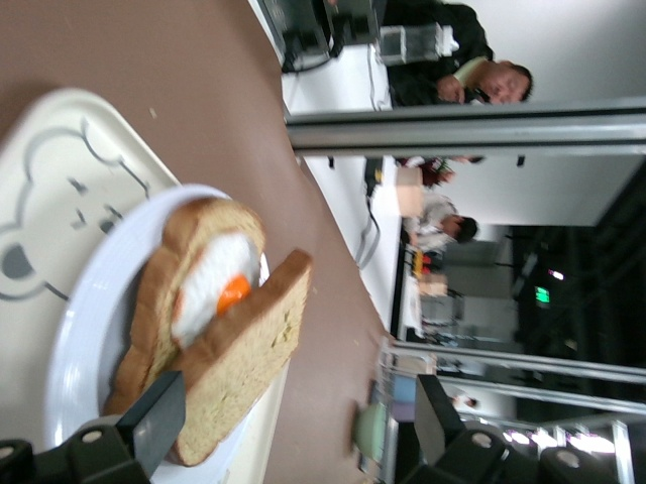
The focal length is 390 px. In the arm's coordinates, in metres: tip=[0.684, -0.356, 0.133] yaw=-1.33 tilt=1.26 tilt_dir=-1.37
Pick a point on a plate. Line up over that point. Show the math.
Plate: at (93, 338)
Spot straight below the gripper: (61, 358)
Offset right in the picture ≈ -0.008 m, ignoring height (the point only appears right of the landing spot because of the viewpoint)
Offset up in the picture ≈ 0.017 m
Picture right, in the arm's axes = (cos(yaw), sin(yaw)) = (cos(-1.33), sin(-1.33)) = (0.238, -0.971)
Picture up, in the arm's axes = (-sin(yaw), cos(yaw)) = (0.971, 0.238)
Move = offset right × picture right + offset up × picture up = -0.008 × (0.238, -0.971) + 0.017 × (0.971, 0.238) = (0.015, 0.012) m
Target = tip + move = (0.684, -0.356) + (0.015, 0.012) = (0.699, -0.344) m
Length of the move = √(0.015² + 0.012²) = 0.019 m
Lined up before moving (within 0.02 m)? 0.019 < 0.02, so yes
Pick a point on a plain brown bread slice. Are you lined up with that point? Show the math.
Plain brown bread slice: at (232, 363)
Spot straight below the gripper: (61, 358)
Offset right in the picture ≈ 0.064 m
Offset up in the picture ≈ -0.023 m
Picture right, in the arm's axes = (cos(yaw), sin(yaw)) = (cos(-1.33), sin(-1.33)) = (0.238, -0.971)
Picture up, in the arm's axes = (-sin(yaw), cos(yaw)) = (0.971, 0.238)
Move = offset right × picture right + offset up × picture up = 0.064 × (0.238, -0.971) + (-0.023) × (0.971, 0.238) = (-0.007, -0.068) m
Target = tip + move = (0.684, -0.356) + (-0.007, -0.068) = (0.677, -0.424) m
Length of the move = √((-0.007)² + (-0.068)²) = 0.068 m
Lined up (within 0.02 m)? 0.068 ≥ 0.02, so no
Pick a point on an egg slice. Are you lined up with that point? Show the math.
Egg slice: at (223, 274)
Spot straight below the gripper: (61, 358)
Offset right in the picture ≈ 0.071 m
Offset up in the picture ≈ 0.034 m
Picture right, in the arm's axes = (cos(yaw), sin(yaw)) = (cos(-1.33), sin(-1.33)) = (0.238, -0.971)
Picture up, in the arm's axes = (-sin(yaw), cos(yaw)) = (0.971, 0.238)
Move = offset right × picture right + offset up × picture up = 0.071 × (0.238, -0.971) + 0.034 × (0.971, 0.238) = (0.050, -0.061) m
Target = tip + move = (0.684, -0.356) + (0.050, -0.061) = (0.734, -0.417) m
Length of the move = √(0.050² + (-0.061)²) = 0.079 m
Lined up (within 0.02 m)? 0.079 ≥ 0.02, so no
